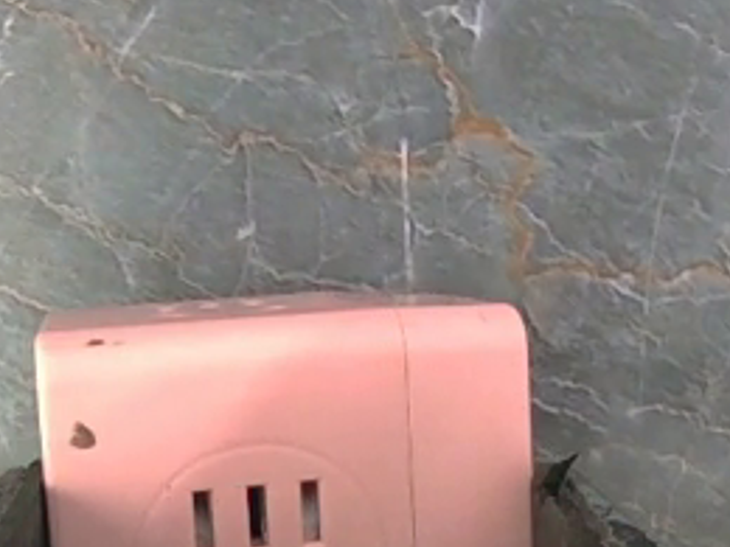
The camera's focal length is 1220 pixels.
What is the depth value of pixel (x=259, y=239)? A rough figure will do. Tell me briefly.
In this image, the depth of pixel (x=259, y=239) is roughly 0.21 m.
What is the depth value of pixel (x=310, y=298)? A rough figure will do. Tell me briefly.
In this image, the depth of pixel (x=310, y=298) is roughly 0.17 m.
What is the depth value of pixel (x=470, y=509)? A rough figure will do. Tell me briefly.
In this image, the depth of pixel (x=470, y=509) is roughly 0.14 m.
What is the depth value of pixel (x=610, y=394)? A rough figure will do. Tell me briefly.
In this image, the depth of pixel (x=610, y=394) is roughly 0.21 m.
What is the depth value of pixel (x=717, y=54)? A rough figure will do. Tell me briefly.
In this image, the depth of pixel (x=717, y=54) is roughly 0.22 m.
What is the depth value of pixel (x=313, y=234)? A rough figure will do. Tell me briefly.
In this image, the depth of pixel (x=313, y=234) is roughly 0.21 m.
